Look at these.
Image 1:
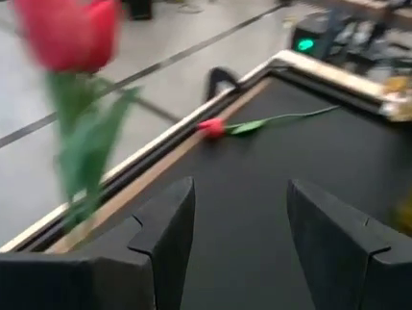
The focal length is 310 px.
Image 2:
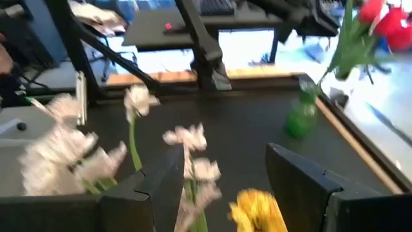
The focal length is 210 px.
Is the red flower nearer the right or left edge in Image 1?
Left
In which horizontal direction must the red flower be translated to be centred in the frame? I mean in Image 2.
Left
